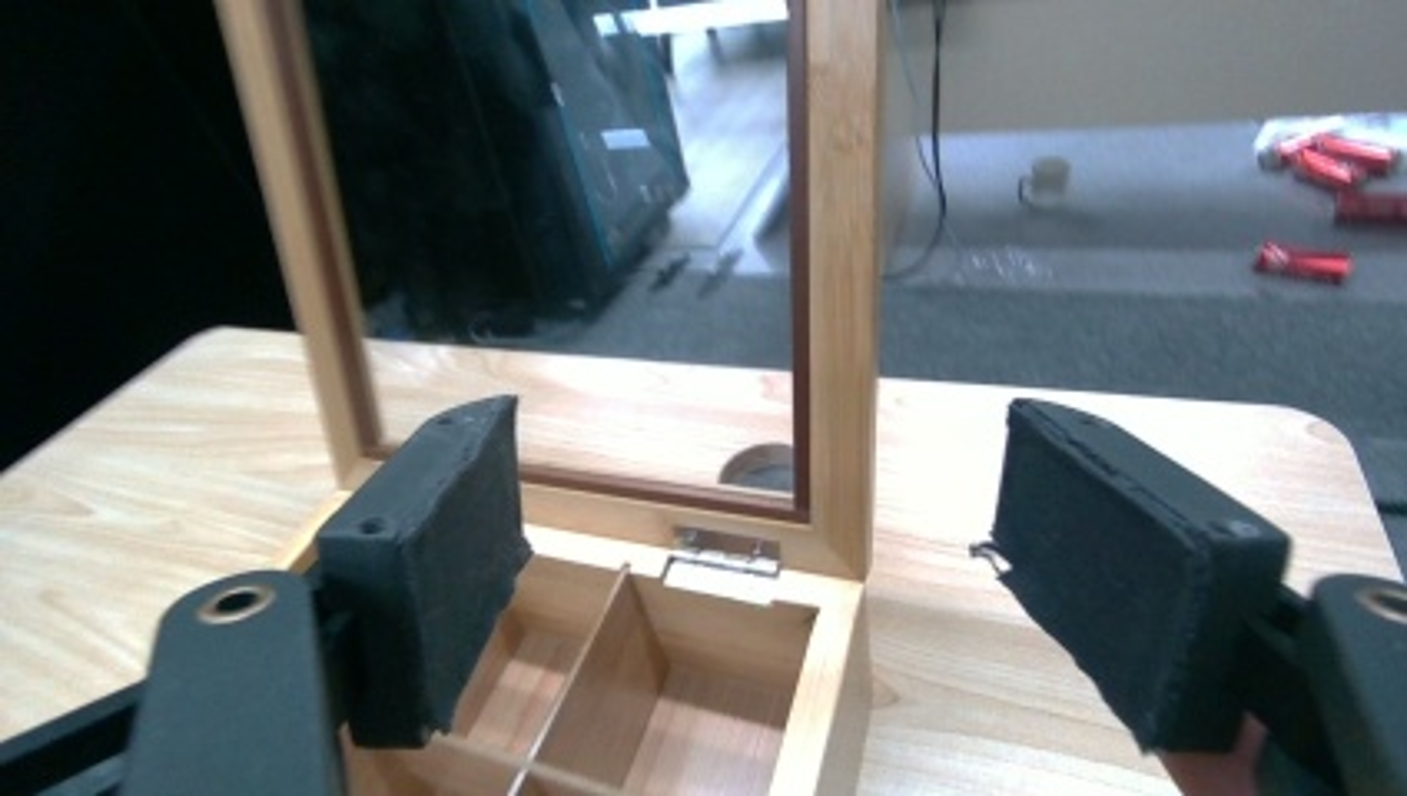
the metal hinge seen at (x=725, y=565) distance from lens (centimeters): 24.3
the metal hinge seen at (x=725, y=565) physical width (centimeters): 2.1
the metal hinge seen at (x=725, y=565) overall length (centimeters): 3.8
